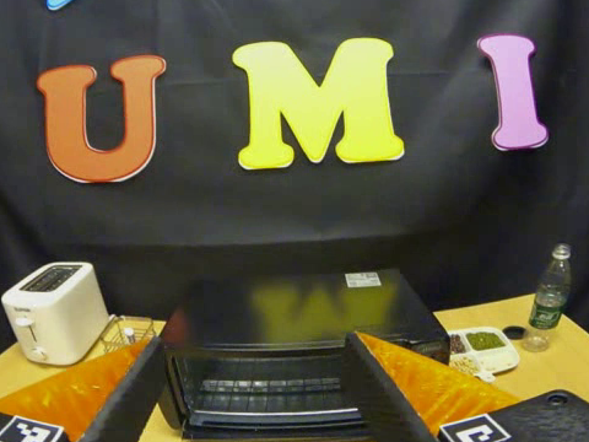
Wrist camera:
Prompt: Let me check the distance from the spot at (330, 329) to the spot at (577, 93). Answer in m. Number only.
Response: 0.839

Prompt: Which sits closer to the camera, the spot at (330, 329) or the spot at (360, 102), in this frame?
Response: spot at (330, 329)

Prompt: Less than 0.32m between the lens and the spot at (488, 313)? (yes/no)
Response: no

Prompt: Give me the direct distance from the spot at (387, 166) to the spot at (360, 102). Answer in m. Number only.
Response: 0.150

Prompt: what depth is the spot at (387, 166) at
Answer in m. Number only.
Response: 0.743

